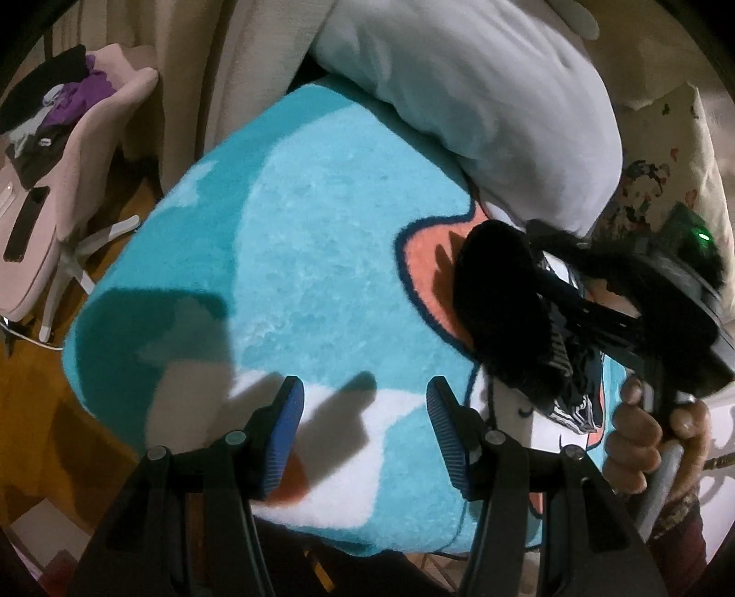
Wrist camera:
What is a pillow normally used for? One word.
Sleeping
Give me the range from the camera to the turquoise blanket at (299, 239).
14.6 cm
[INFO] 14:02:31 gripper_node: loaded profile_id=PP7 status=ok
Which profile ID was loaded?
Profile PP7
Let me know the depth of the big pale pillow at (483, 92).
14.9 cm
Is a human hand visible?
Yes, a hand is visible on the right.
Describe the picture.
A gripper is held over a bed with a colourful patterned cover, pillows and a dark bundle of fabric, with a chair off to the left.
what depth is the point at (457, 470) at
7.4 cm
